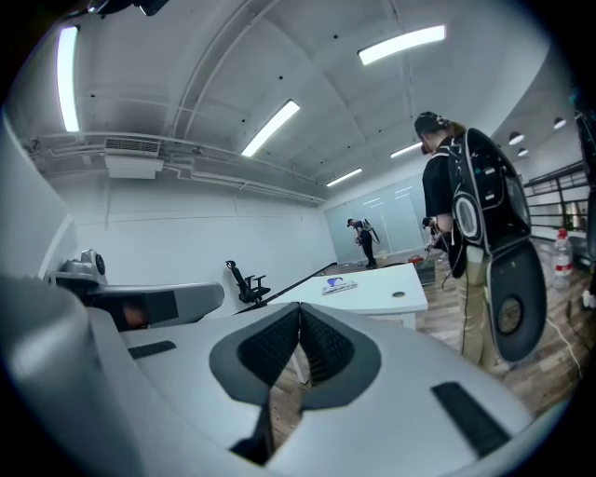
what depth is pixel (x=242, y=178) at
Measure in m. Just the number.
3.00
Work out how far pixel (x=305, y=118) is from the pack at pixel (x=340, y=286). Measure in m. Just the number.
3.35
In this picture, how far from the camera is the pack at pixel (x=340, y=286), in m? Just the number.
0.82
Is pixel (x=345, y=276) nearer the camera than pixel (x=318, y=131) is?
yes
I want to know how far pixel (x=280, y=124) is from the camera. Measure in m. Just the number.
1.65
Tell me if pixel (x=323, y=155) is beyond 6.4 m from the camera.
no
